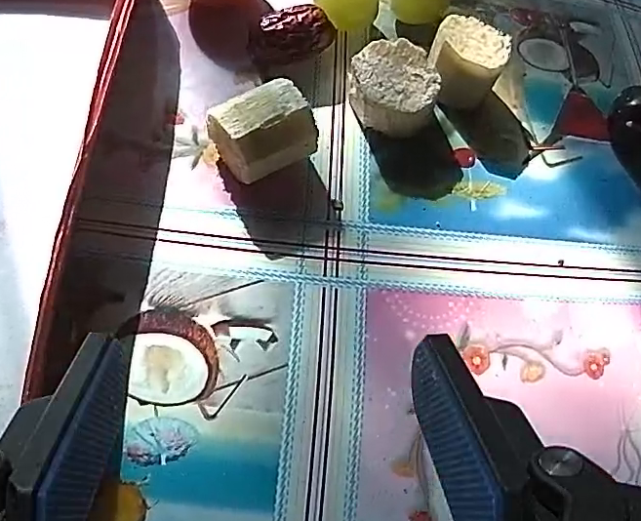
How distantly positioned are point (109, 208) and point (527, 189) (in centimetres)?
14.8

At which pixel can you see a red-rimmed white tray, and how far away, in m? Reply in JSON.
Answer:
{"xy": [91, 124], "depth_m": 0.164}

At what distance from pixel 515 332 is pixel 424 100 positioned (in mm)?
83

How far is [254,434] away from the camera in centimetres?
16.7

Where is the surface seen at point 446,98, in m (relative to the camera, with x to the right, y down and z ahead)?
(0.048, -0.060, 0.218)

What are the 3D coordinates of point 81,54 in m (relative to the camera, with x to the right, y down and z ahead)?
(-0.092, -0.079, 0.210)

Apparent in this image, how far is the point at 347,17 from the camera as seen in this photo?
0.22 meters

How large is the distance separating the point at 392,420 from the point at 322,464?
0.02m

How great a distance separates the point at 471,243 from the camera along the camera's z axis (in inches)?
7.88

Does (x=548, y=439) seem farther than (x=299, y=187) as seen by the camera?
No

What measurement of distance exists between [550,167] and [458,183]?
41 mm

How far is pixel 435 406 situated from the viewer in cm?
10.9

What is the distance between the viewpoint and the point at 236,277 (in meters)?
0.19

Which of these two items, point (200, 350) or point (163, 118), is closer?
point (200, 350)

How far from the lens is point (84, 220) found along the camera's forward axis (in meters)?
0.19

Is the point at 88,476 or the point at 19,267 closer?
the point at 88,476

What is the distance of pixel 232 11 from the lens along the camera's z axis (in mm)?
231

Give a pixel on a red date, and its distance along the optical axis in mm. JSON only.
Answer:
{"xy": [294, 31], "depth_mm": 207}

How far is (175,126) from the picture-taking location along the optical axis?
20.5cm
